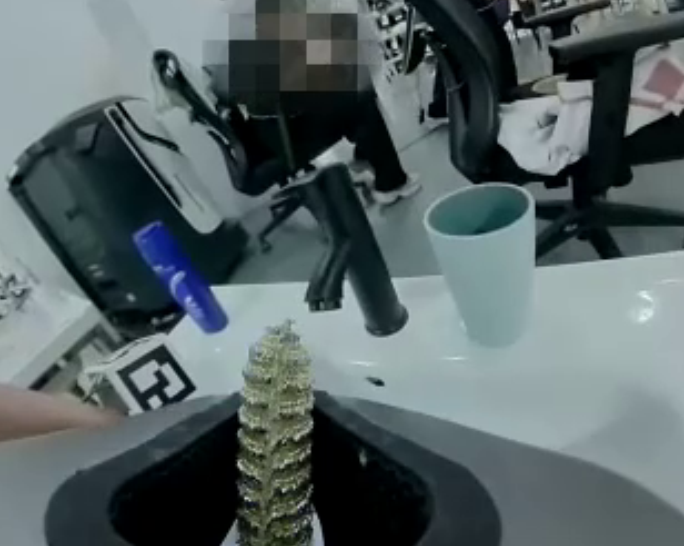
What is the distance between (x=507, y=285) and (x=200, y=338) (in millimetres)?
408

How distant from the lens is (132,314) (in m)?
1.38

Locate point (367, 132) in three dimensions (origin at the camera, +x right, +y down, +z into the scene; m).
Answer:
(0.134, -0.653, 1.491)

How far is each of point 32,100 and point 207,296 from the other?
1.88m

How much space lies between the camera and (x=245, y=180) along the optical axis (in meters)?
1.50

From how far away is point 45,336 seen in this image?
2.161 ft

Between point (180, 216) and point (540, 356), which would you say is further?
point (180, 216)

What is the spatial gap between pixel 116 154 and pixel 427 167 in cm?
157.8

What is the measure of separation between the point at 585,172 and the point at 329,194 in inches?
21.60

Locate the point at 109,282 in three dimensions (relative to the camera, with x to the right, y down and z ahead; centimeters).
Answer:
(-103.0, 6.8, 128.0)

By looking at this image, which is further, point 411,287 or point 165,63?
point 165,63

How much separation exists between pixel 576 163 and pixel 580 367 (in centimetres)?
45.2

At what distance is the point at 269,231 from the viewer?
1865 mm

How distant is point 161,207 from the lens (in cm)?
130.1

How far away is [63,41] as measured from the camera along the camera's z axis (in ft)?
4.39

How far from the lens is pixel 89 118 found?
100.9cm

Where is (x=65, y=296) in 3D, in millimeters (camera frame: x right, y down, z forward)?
(-850, 96, 830)

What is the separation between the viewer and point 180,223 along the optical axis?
139.5cm

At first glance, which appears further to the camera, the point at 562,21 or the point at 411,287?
the point at 562,21

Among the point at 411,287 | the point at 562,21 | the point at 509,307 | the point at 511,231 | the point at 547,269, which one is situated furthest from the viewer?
the point at 562,21

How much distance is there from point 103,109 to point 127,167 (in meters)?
0.27

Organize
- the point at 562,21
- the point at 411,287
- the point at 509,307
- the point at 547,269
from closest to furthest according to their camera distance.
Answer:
the point at 509,307
the point at 547,269
the point at 411,287
the point at 562,21

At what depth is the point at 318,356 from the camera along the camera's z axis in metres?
0.37
